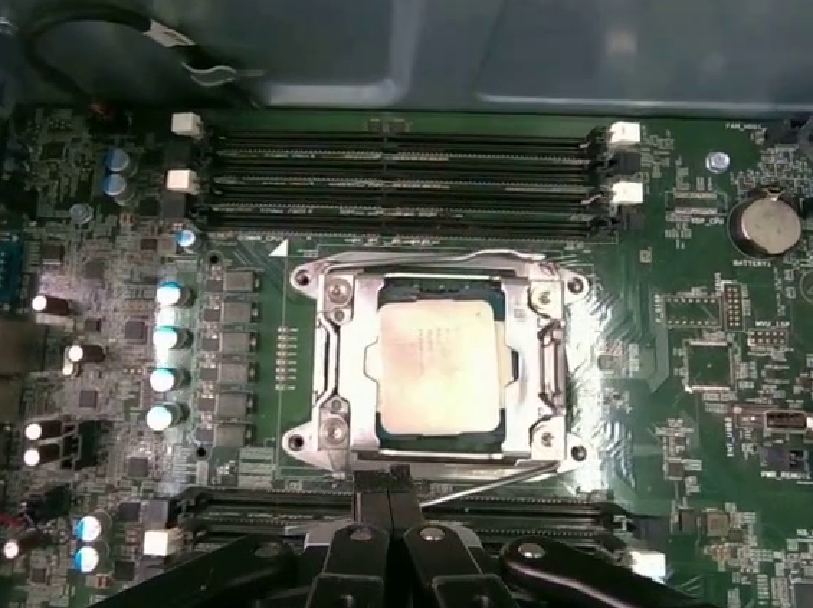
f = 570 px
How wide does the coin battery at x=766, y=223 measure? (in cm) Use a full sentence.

The coin battery at x=766, y=223 is approximately 2.4 cm in width.

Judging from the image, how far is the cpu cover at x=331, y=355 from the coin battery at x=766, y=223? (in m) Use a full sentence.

Going straight from the cpu cover at x=331, y=355 to the coin battery at x=766, y=223 covers 0.155 m.

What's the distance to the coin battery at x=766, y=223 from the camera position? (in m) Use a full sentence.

The coin battery at x=766, y=223 sits 0.193 m from the camera.

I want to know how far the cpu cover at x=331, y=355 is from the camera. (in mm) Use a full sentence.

The camera sees the cpu cover at x=331, y=355 at a depth of 190 mm.

